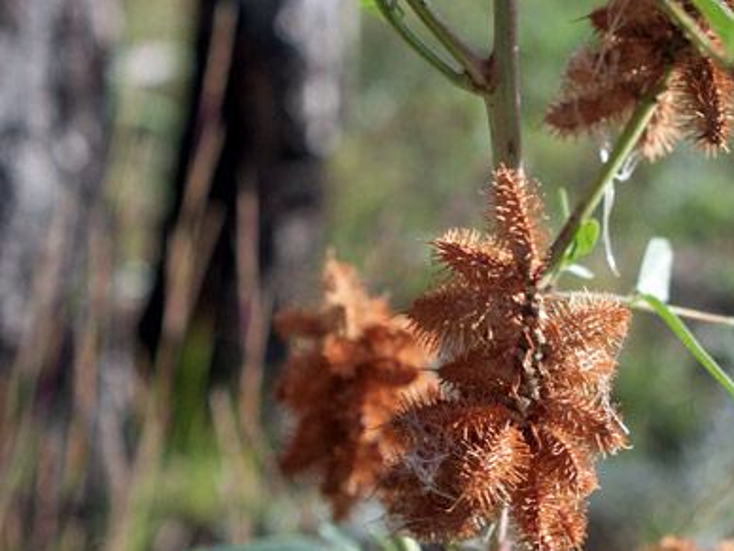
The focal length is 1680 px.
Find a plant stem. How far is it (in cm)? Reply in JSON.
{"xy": [604, 178], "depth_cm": 22.3}
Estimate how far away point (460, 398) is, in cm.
21.8
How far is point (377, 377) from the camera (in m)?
0.256
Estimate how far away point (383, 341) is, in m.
0.258
